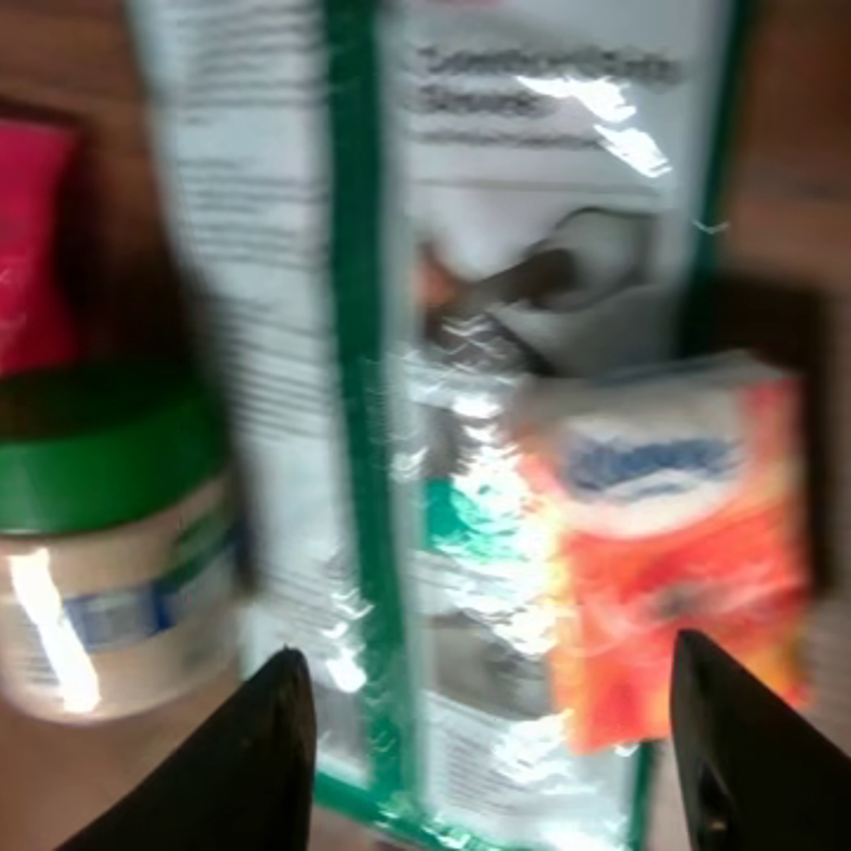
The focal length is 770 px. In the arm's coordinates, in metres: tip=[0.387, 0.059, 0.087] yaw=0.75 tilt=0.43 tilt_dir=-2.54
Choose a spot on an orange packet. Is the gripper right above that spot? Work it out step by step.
Orange packet: at (660, 459)
Going straight down, the gripper lands at: (594, 519)
Offset right in the image ~ 0.010 m
Offset up in the image ~ 0.011 m
Image right, in the arm's axes = (cos(yaw), sin(yaw)) = (cos(0.75), sin(0.75)) = (0.732, 0.682)
Image up, in the arm's axes = (-sin(yaw), cos(yaw)) = (-0.682, 0.732)
Move = offset right * image right + offset up * image up = 0.010 * (0.732, 0.682) + 0.011 * (-0.682, 0.732) = (0.000, 0.015) m
Target = tip + move = (0.387, 0.059) + (0.000, 0.015) = (0.387, 0.074) m
Distance to move = sqrt(0.000**2 + 0.015**2) = 0.015 m
Lined up (within 0.02 m)? 0.015 < 0.02, so yes
